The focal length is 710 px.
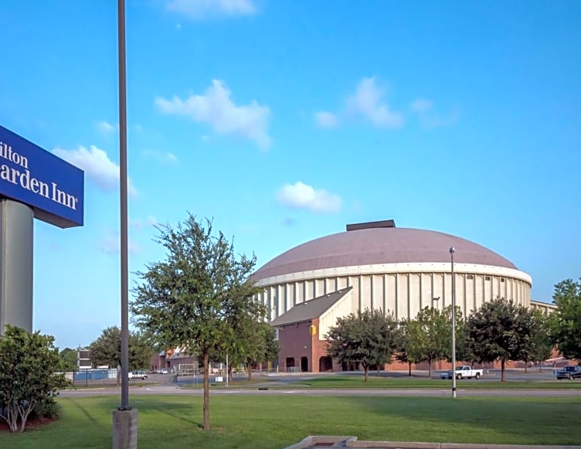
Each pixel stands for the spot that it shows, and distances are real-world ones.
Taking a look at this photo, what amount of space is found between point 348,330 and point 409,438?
5188 cm

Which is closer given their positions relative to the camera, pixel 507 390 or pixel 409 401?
pixel 409 401

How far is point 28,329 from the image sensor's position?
22.0m

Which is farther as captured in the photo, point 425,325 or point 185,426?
point 425,325

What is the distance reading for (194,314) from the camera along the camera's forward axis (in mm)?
19126

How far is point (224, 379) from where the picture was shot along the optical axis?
250ft

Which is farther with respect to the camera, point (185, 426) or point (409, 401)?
point (409, 401)

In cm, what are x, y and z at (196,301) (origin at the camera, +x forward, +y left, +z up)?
(1904, 251, -205)

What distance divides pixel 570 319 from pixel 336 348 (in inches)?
2032

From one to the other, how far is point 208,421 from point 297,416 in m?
4.68

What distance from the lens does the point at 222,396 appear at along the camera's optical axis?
4095 centimetres

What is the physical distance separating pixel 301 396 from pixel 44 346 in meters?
20.7

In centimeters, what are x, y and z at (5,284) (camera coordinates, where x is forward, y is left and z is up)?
(2115, 854, -179)

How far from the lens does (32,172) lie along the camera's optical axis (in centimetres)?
2261

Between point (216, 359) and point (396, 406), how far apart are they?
10.5 meters

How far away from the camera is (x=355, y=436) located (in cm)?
1790

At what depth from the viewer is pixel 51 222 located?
24.9 metres

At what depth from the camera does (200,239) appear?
19688 mm

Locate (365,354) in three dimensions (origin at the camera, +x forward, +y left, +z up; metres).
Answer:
(67.25, -7.03, -12.14)

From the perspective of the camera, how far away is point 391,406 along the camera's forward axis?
94.6ft

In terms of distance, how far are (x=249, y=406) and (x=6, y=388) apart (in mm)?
12321

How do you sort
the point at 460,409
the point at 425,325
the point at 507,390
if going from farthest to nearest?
1. the point at 425,325
2. the point at 507,390
3. the point at 460,409

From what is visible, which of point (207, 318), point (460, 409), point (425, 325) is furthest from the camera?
point (425, 325)
